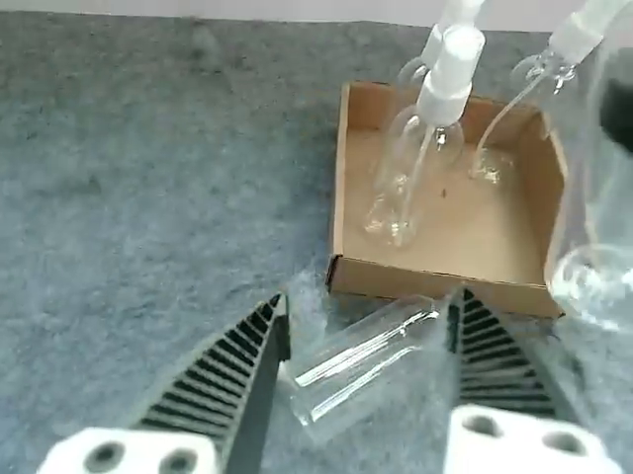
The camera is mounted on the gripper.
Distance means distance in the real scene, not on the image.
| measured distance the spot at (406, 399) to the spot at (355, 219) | 12.0 cm. |
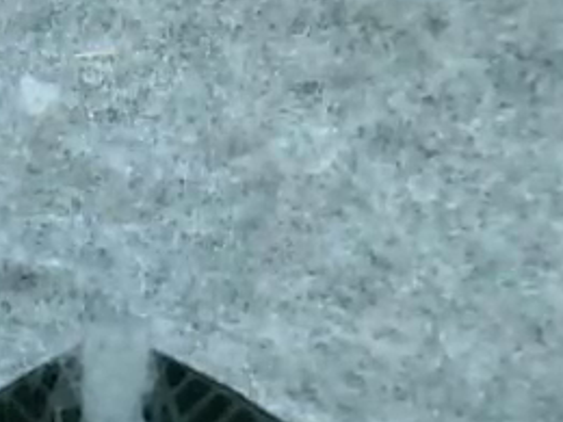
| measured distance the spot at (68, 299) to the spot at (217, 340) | 2.2 cm. |
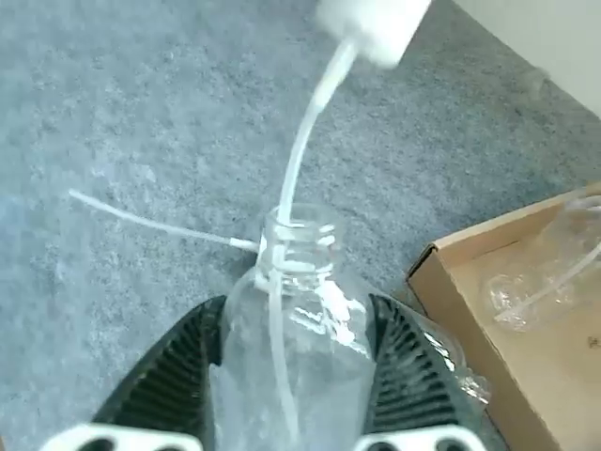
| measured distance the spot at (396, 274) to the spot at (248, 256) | 9.4 cm. |
